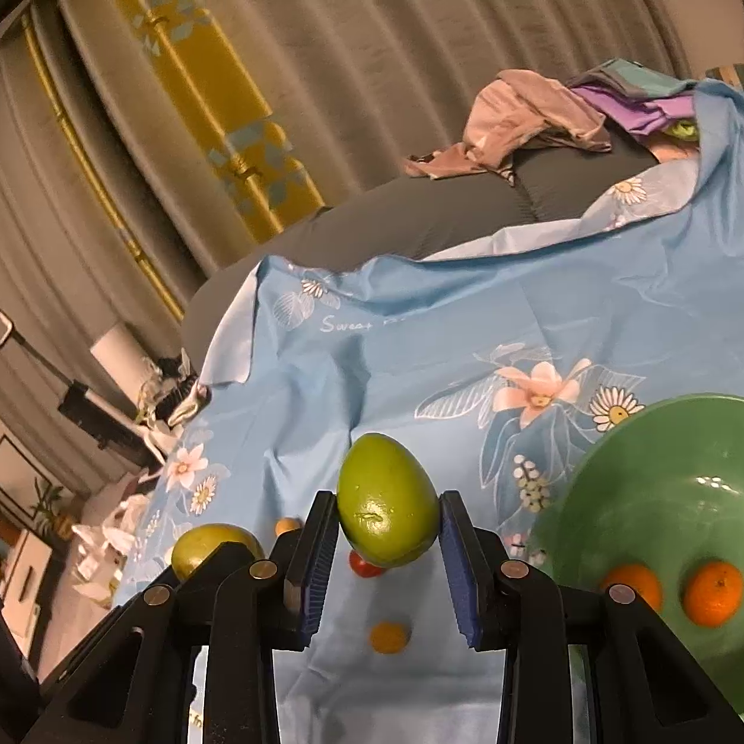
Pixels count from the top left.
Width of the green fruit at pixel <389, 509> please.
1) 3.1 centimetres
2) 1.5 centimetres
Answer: 1
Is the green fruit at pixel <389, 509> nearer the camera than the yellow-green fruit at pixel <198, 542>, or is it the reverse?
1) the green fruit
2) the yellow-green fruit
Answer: 1
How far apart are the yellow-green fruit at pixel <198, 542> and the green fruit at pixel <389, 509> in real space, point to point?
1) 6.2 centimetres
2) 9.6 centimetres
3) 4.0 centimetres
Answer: 2
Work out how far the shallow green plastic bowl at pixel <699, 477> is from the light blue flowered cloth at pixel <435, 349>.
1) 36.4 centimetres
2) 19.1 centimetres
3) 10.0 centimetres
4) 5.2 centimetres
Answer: 1
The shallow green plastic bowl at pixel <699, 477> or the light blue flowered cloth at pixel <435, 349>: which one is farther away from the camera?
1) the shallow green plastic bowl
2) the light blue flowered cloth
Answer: 2
